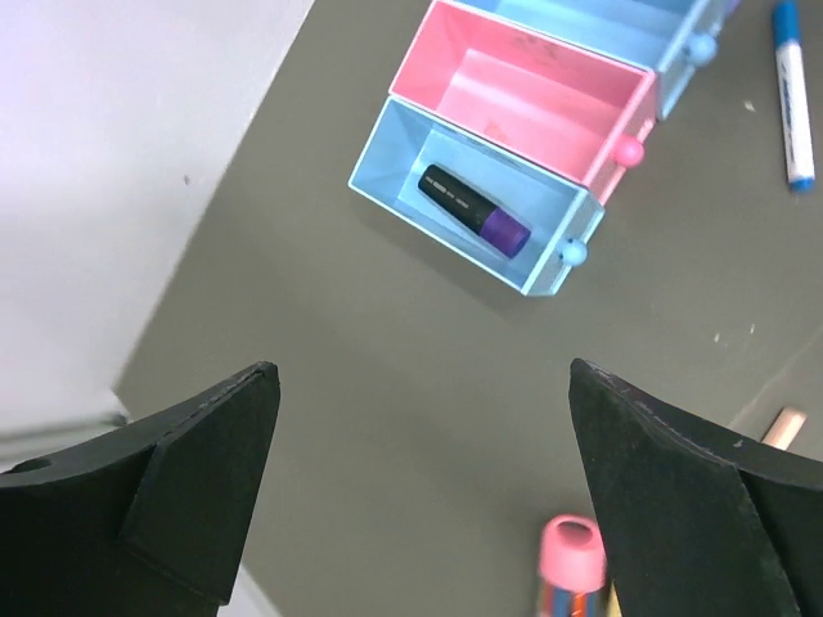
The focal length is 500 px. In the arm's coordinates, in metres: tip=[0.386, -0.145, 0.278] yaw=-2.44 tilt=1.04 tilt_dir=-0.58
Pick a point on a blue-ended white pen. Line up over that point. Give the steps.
Blue-ended white pen: at (787, 22)
Going straight down, the gripper lands at: (577, 366)
Error right in the picture ≈ 0.141 m
Error up in the picture ≈ 0.218 m
Picture right, in the arm's axes = (cos(yaw), sin(yaw)) = (cos(-2.44), sin(-2.44)) = (-0.764, -0.645)
Picture up, in the arm's axes = (-sin(yaw), cos(yaw)) = (0.645, -0.764)
Move = error right * picture right + error up * picture up = 0.141 * (-0.764, -0.645) + 0.218 * (0.645, -0.764) = (0.033, -0.257) m
New position = tip + move = (0.386, -0.145) + (0.033, -0.257) = (0.419, -0.402) m
Distance to move = sqrt(0.033^2 + (-0.257)^2) = 0.259 m
Lined up before the move (within 0.02 m)? 0.259 >= 0.02, so no
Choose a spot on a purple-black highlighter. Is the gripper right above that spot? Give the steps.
Purple-black highlighter: at (476, 211)
Going straight down, the gripper lands at: (577, 366)
Error right in the picture ≈ -0.068 m
Error up in the picture ≈ 0.121 m
Picture right, in the arm's axes = (cos(yaw), sin(yaw)) = (cos(-2.44), sin(-2.44)) = (-0.764, -0.645)
Picture up, in the arm's axes = (-sin(yaw), cos(yaw)) = (0.645, -0.764)
Move = error right * picture right + error up * picture up = -0.068 * (-0.764, -0.645) + 0.121 * (0.645, -0.764) = (0.130, -0.049) m
New position = tip + move = (0.386, -0.145) + (0.130, -0.049) = (0.516, -0.194) m
Distance to move = sqrt(0.130^2 + (-0.049)^2) = 0.139 m
Lined up (within 0.02 m)? 0.139 >= 0.02, so no
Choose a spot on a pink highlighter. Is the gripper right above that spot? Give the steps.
Pink highlighter: at (572, 553)
Going straight down, the gripper lands at: (577, 366)
Error right in the picture ≈ -0.002 m
Error up in the picture ≈ -0.126 m
Picture right, in the arm's axes = (cos(yaw), sin(yaw)) = (cos(-2.44), sin(-2.44)) = (-0.764, -0.645)
Picture up, in the arm's axes = (-sin(yaw), cos(yaw)) = (0.645, -0.764)
Move = error right * picture right + error up * picture up = -0.002 * (-0.764, -0.645) + (-0.126) * (0.645, -0.764) = (-0.080, 0.098) m
New position = tip + move = (0.386, -0.145) + (-0.080, 0.098) = (0.306, -0.047) m
Distance to move = sqrt((-0.080)^2 + 0.098^2) = 0.127 m
Lined up (within 0.02 m)? 0.127 >= 0.02, so no
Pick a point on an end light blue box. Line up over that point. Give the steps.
End light blue box: at (409, 140)
Going straight down, the gripper lands at: (577, 366)
Error right in the picture ≈ -0.122 m
Error up in the picture ≈ 0.186 m
Picture right, in the arm's axes = (cos(yaw), sin(yaw)) = (cos(-2.44), sin(-2.44)) = (-0.764, -0.645)
Picture up, in the arm's axes = (-sin(yaw), cos(yaw)) = (0.645, -0.764)
Move = error right * picture right + error up * picture up = -0.122 * (-0.764, -0.645) + 0.186 * (0.645, -0.764) = (0.213, -0.063) m
New position = tip + move = (0.386, -0.145) + (0.213, -0.063) = (0.599, -0.208) m
Distance to move = sqrt(0.213^2 + (-0.063)^2) = 0.222 m
Lined up before the move (within 0.02 m)? 0.222 >= 0.02, so no
